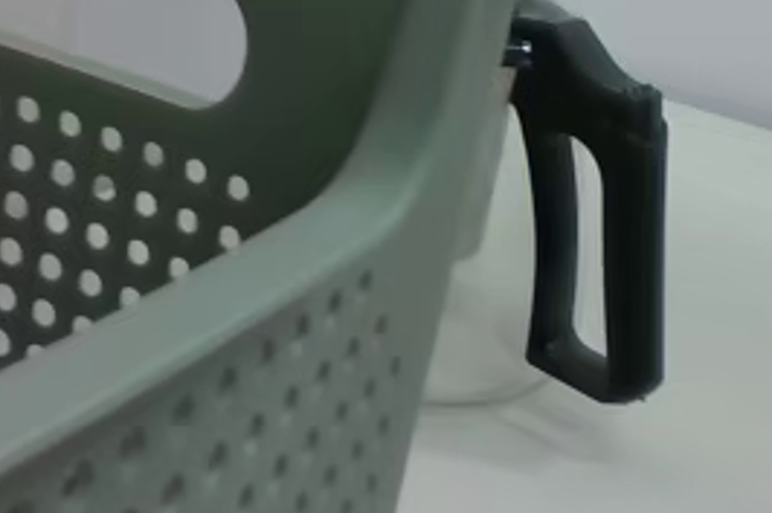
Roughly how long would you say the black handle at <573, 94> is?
108 mm.
